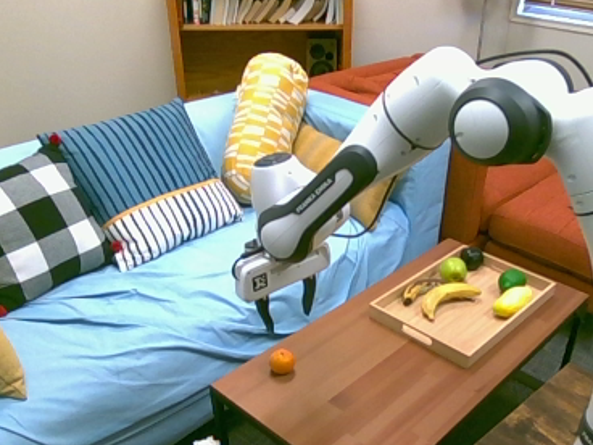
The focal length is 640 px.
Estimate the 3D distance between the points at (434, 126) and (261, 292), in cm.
48.7
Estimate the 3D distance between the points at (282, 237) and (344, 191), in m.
0.135
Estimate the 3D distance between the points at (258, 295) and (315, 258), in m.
0.134
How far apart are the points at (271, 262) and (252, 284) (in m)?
0.054
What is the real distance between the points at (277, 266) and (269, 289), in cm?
4.6
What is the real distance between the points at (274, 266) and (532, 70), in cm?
58.1
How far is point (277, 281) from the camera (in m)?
1.206
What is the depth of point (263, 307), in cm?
122.4
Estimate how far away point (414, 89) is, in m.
0.828
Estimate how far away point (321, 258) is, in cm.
124.8
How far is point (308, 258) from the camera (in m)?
1.229
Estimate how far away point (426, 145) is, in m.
0.879
